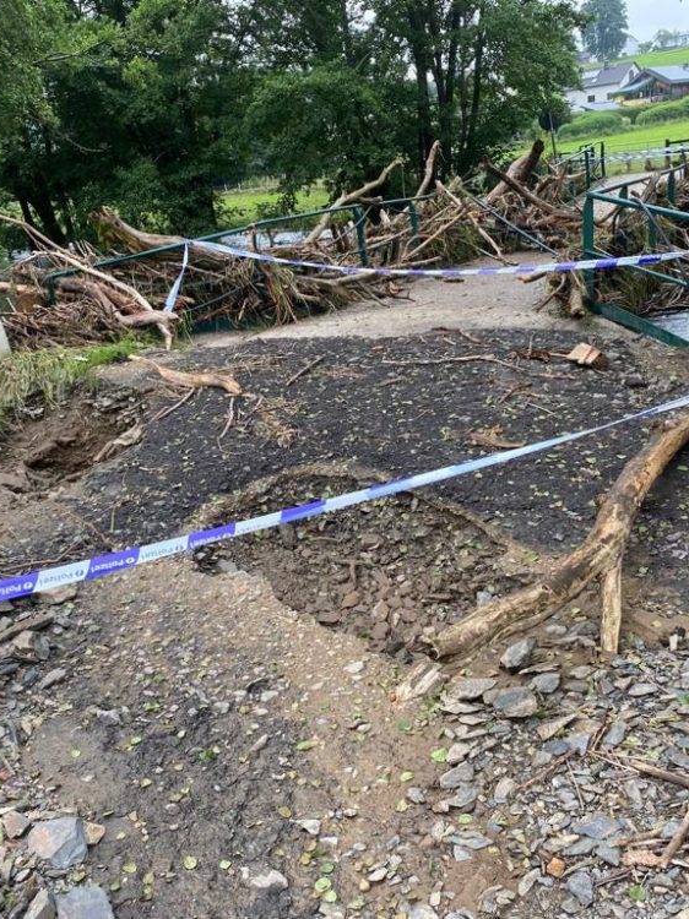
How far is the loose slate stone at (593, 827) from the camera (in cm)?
240.0
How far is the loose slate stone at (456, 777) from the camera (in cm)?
273.6
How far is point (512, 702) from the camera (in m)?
2.973
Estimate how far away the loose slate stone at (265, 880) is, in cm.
244.9
